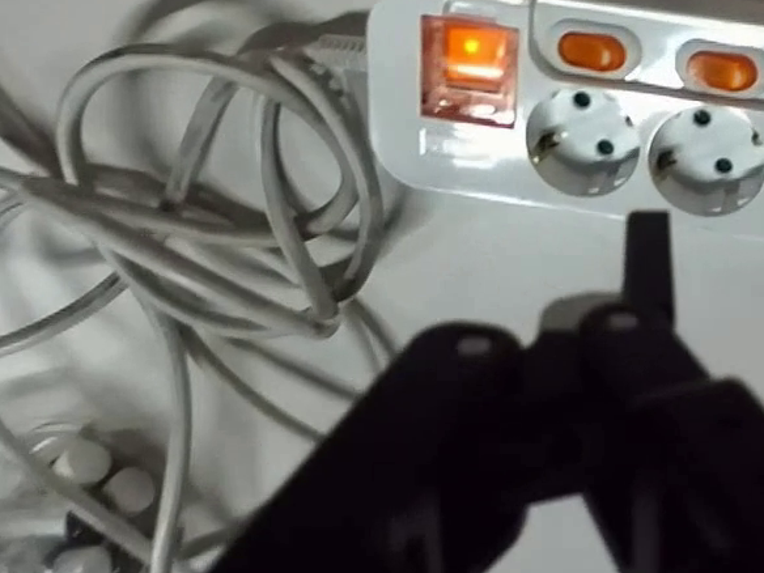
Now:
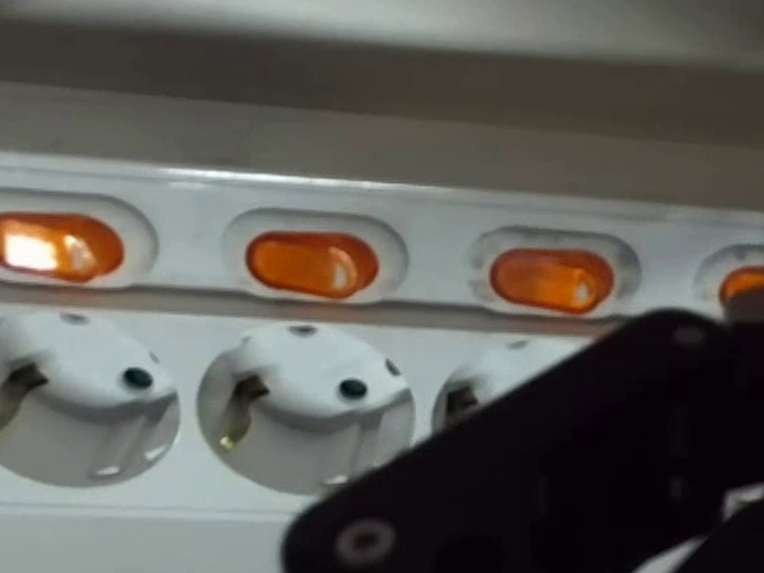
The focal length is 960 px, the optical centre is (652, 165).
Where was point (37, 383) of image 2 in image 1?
[552, 145]
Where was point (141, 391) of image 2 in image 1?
[606, 155]
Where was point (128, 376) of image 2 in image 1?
[600, 145]
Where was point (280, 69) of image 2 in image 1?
out of view
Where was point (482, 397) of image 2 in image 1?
out of view
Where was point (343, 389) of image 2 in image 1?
[718, 162]
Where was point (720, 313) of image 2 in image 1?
out of view
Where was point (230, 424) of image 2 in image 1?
[659, 173]
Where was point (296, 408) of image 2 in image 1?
[691, 174]
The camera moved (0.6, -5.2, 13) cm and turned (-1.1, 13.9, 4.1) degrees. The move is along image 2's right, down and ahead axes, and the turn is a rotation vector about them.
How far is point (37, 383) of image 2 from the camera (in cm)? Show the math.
In image 1: (552, 145)
Lens distortion: small
Corrected for the turn = (552, 145) rotated by (1.1, -13.9, -4.1) degrees = (304, 141)
Shift in x = 304 − 37 = 267 px
Pixels from centre = 304 − 652 = -348 px
Depth = (focal length × move right − pixels from centre × move ahead) / shift = (960 × 0.6 − (-348) × 13) / 267 = (576 − (-4524)) / 267 = 5100 / 267 = 19.1 cm
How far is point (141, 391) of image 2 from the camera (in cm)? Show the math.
In image 1: (606, 155)
Lens distortion: small
Corrected for the turn = (606, 155) rotated by (1.1, -13.9, -4.1) degrees = (364, 148)
Shift in y = 148 − 391 = -243 px
Pixels from centre = 148 − 165 = -17 px
Depth = (focal length × move down − pixels from centre × move ahead) / shift = (960 × (-5.2) − (-17) × 13) / (-243) = (-4992 − (-221)) / (-243) = -4771 / (-243) = 19.6 cm
